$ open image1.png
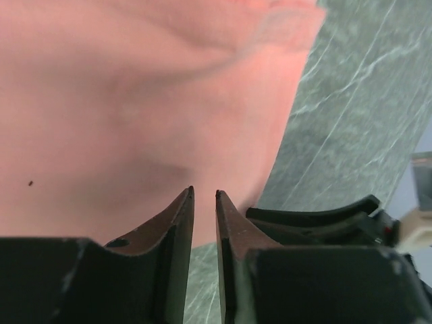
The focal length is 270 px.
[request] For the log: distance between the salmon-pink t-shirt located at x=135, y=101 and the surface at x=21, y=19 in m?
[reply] 0.065 meters
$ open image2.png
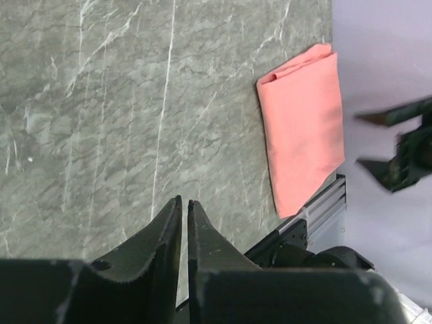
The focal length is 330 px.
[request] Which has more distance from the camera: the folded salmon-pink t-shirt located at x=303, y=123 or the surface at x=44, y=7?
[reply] the folded salmon-pink t-shirt located at x=303, y=123
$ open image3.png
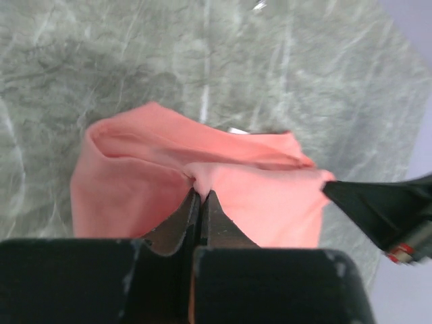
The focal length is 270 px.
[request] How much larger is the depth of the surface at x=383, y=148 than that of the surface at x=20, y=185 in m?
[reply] 0.351 meters
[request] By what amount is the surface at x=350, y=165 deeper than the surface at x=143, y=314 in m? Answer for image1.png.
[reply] 0.352 meters
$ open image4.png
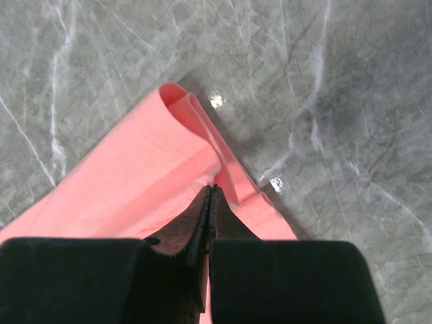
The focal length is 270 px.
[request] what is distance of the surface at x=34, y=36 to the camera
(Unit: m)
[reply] 0.202 meters
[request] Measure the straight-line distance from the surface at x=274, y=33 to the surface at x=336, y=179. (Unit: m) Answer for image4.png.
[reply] 0.103 meters
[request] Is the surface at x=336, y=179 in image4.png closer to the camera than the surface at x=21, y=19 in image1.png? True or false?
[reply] false
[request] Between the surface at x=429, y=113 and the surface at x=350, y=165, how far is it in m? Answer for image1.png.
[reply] 0.328 meters
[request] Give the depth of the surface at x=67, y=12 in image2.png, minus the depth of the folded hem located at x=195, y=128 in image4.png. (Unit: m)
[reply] 0.111 meters
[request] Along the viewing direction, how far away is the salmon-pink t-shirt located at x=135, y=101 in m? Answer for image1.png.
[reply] 0.165 meters
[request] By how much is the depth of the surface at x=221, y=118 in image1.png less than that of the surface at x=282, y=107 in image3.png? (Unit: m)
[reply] 0.068 meters
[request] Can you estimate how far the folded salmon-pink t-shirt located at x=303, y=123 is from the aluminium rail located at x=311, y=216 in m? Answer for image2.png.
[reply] 0.219 meters
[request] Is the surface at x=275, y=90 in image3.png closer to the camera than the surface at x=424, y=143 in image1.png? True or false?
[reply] true
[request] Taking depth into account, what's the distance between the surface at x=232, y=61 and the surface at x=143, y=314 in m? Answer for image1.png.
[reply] 0.179 meters
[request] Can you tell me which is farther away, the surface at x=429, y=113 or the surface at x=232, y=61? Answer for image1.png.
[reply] the surface at x=429, y=113
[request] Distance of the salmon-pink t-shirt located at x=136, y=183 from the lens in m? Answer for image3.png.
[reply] 0.169 meters
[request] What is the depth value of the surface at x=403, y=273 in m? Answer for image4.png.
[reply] 0.189 meters
